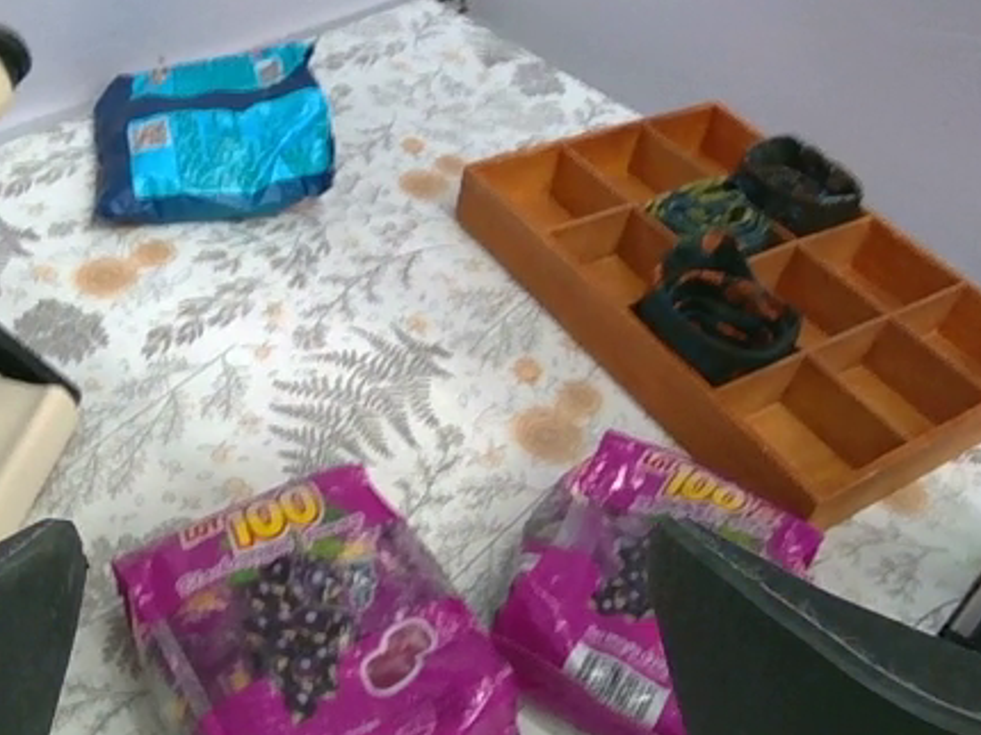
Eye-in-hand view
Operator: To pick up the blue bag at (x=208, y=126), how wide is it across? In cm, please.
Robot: Probably around 17.2 centimetres.
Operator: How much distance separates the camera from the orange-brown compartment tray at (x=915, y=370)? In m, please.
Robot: Roughly 0.648 metres.
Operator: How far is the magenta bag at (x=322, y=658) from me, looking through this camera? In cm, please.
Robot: Looks like 42.2 centimetres.
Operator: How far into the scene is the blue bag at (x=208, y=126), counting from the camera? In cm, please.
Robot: 72.1 centimetres or so.
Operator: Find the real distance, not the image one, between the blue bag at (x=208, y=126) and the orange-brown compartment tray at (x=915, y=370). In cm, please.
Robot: Roughly 52.1 centimetres in a straight line.
